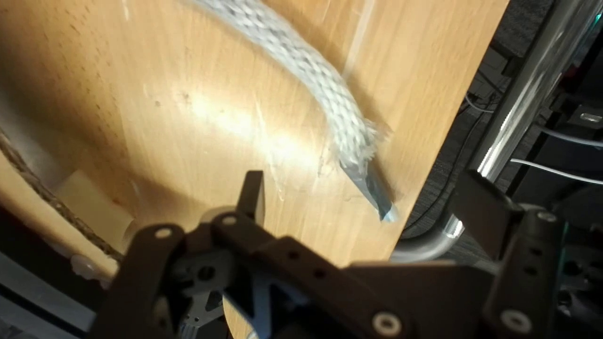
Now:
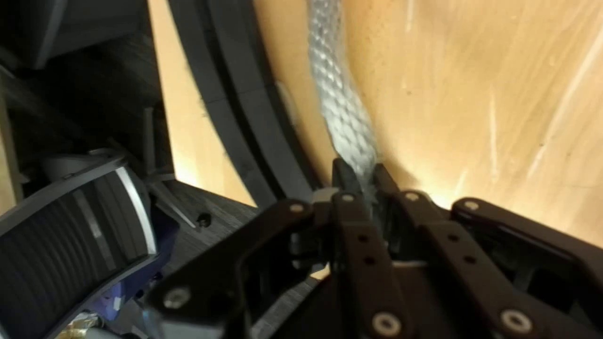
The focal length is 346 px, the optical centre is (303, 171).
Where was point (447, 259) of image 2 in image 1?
on the gripper
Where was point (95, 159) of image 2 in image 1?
out of view
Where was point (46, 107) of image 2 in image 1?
out of view
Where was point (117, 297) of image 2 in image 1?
out of view
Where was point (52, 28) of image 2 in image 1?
out of view
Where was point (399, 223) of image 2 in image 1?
on the gripper
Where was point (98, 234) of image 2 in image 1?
out of view
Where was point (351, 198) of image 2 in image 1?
on the gripper
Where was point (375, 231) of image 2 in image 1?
on the gripper
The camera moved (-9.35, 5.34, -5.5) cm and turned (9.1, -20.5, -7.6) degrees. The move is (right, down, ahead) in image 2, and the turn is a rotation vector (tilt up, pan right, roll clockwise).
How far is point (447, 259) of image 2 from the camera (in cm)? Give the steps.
In image 1: it moves with the camera, so can't triangulate
Estimated depth ≈ 8.8 cm
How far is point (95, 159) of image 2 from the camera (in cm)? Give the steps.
In image 1: out of view, so can't triangulate
Estimated depth ≈ 131.6 cm
